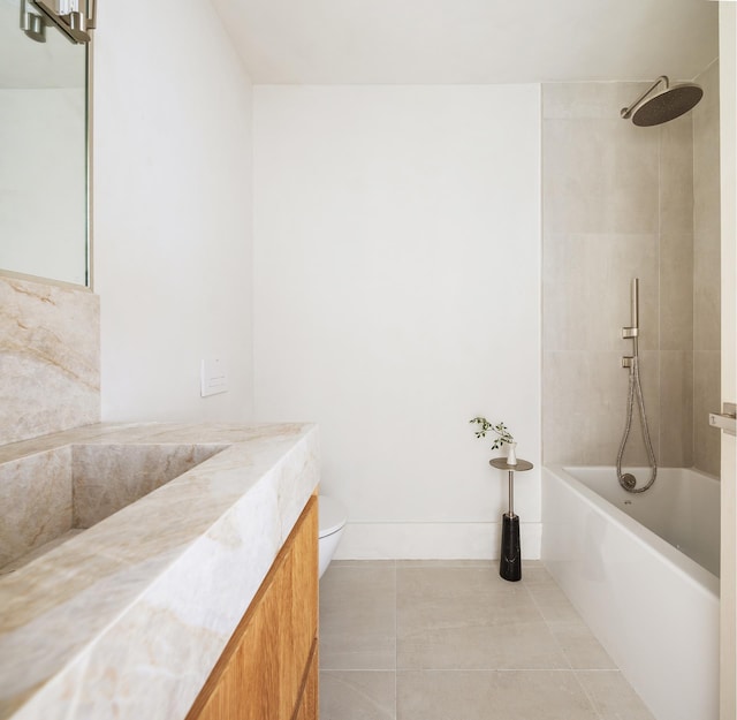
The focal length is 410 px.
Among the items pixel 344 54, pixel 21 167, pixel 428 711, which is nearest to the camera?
pixel 21 167

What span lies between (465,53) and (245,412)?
197cm

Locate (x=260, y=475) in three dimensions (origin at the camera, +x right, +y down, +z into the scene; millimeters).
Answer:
(-134, 143, 513)

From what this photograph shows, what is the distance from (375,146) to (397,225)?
415 mm

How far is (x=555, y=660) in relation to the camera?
1.42m

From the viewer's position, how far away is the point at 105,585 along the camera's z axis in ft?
0.91

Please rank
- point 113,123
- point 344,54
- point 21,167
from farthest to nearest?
point 344,54 → point 113,123 → point 21,167

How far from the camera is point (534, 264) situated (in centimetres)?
212

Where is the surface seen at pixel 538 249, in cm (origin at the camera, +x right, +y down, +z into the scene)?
(87, -57, 212)

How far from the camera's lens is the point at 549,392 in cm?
212

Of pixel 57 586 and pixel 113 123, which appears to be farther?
pixel 113 123

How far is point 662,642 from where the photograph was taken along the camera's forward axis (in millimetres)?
1189

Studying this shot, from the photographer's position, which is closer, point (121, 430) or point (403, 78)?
point (121, 430)

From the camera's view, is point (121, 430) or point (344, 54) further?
point (344, 54)

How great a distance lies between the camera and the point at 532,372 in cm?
212

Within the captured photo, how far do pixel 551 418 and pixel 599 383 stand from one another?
0.98ft

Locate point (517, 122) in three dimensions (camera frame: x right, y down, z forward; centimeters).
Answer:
(76, -121, 211)

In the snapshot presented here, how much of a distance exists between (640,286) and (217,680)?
7.76 feet

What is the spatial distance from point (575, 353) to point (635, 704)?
1.40 meters

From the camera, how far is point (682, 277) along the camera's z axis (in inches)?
81.5

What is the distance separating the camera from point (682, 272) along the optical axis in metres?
2.07

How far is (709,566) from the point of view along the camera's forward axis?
1.75m

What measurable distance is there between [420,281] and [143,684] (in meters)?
2.01
